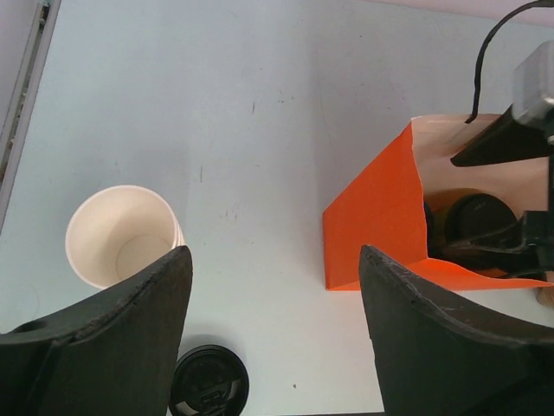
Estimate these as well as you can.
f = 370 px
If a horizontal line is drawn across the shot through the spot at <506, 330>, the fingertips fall above it.
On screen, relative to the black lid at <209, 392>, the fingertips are higher.
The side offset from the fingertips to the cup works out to 15.7 cm to the left.
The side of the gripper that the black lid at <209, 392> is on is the left.
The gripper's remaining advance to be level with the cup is 14.0 cm.
